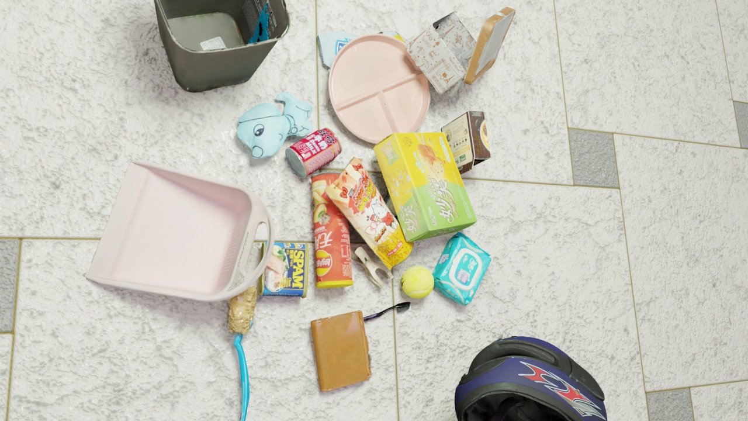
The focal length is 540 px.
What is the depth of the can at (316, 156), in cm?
104.1
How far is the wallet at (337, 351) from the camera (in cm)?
100.3
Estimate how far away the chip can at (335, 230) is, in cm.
102.2
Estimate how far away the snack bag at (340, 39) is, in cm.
114.2
